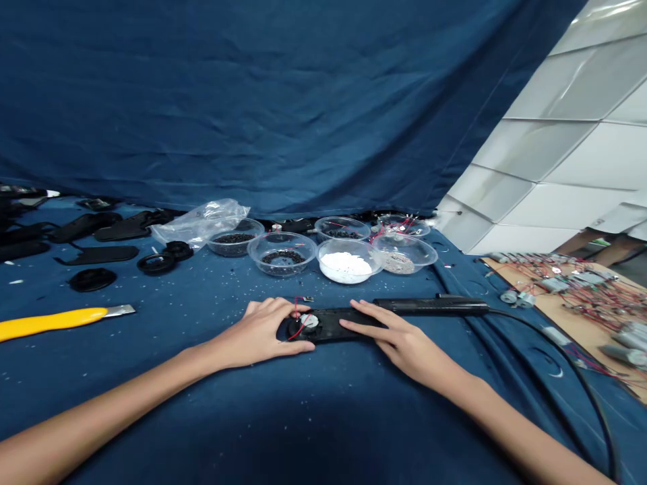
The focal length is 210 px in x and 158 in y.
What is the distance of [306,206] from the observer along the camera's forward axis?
1.793ft

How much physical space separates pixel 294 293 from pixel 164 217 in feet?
1.420

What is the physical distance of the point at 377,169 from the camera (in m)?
0.522

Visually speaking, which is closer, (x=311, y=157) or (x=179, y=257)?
(x=179, y=257)

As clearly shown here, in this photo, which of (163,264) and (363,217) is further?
(363,217)

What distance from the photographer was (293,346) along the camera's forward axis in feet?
0.890

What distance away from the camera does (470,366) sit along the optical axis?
33.3 centimetres

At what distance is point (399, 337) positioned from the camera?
266 millimetres

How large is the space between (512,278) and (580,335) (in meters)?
0.163

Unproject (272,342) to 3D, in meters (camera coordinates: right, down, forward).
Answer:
(-0.065, 0.167, 0.263)

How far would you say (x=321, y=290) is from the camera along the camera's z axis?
408 mm

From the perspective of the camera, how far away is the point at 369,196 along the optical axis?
590 millimetres

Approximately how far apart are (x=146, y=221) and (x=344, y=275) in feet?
1.666

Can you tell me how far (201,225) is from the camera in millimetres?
492

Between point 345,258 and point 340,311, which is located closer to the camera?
point 340,311

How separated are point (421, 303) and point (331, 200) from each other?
369 mm

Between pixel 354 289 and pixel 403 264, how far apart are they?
0.509ft

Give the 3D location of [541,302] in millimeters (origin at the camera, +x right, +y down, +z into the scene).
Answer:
(452, 166, 471)

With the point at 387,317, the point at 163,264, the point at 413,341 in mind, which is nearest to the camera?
the point at 413,341

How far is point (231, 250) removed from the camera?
45.7 centimetres

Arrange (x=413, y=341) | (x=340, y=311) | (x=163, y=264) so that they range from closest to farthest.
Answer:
(x=413, y=341)
(x=340, y=311)
(x=163, y=264)

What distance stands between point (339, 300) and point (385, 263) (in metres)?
0.171

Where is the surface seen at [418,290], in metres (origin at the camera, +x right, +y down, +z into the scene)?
(0.194, 0.131, 0.447)
